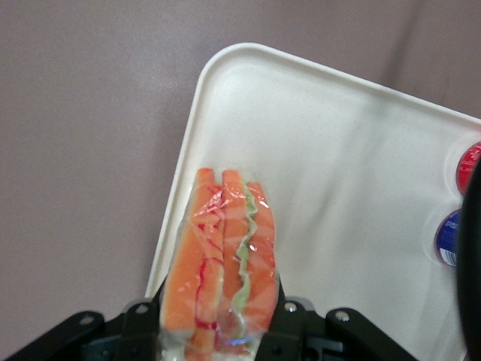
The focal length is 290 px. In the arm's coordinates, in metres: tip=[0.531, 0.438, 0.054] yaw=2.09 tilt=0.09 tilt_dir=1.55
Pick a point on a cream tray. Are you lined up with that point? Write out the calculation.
Cream tray: pixel (346, 180)
Going straight down, the gripper lands at: (225, 280)
Error right in the picture ≈ 0.091 m
Error up in the picture ≈ 0.040 m
Picture right, in the arm's axes = (cos(yaw), sin(yaw)) = (cos(2.09), sin(2.09)) = (-0.496, 0.868)
Picture up, in the arm's axes = (-sin(yaw), cos(yaw)) = (-0.868, -0.496)
Move = error right × picture right + error up × picture up = 0.091 × (-0.496, 0.868) + 0.040 × (-0.868, -0.496) = (-0.080, 0.059) m
Goal = tip + move = (0.531, 0.438) + (-0.080, 0.059) = (0.451, 0.497) m
Length of the move = √((-0.080)² + 0.059²) = 0.099 m
Lined up (within 0.02 m)? 0.099 ≥ 0.02, so no
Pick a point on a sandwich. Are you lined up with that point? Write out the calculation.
Sandwich: pixel (224, 264)
Going straight down, the gripper lands at: (225, 280)
Error right in the picture ≈ 0.000 m
Error up in the picture ≈ 0.022 m
Picture right, in the arm's axes = (cos(yaw), sin(yaw)) = (cos(2.09), sin(2.09)) = (-0.496, 0.868)
Picture up, in the arm's axes = (-sin(yaw), cos(yaw)) = (-0.868, -0.496)
Move = error right × picture right + error up × picture up = 0.000 × (-0.496, 0.868) + 0.022 × (-0.868, -0.496) = (-0.019, -0.011) m
Goal = tip + move = (0.531, 0.438) + (-0.019, -0.011) = (0.512, 0.427) m
Length of the move = √((-0.019)² + (-0.011)²) = 0.022 m
Lined up (within 0.02 m)? 0.022 ≥ 0.02, so no
